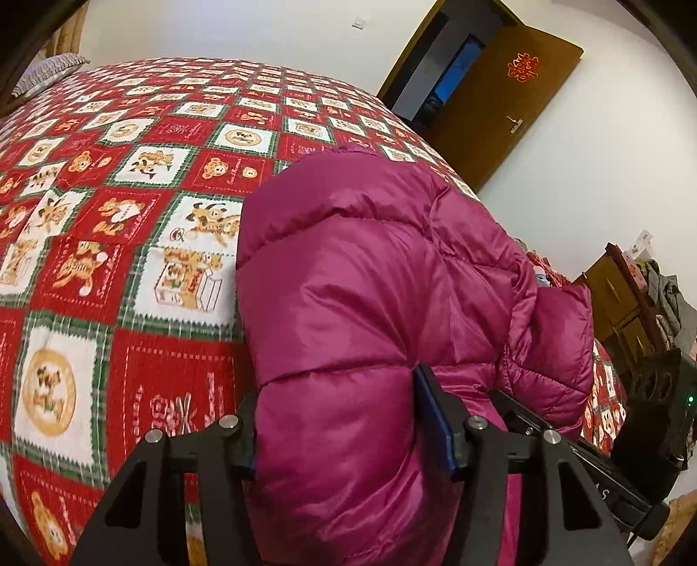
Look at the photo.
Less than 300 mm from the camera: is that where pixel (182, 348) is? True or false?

true

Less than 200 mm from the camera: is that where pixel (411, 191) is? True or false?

true

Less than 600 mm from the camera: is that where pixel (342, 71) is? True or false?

false

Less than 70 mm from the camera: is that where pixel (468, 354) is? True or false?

false

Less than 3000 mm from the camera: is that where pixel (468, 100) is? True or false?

true

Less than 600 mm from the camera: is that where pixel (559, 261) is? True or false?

false

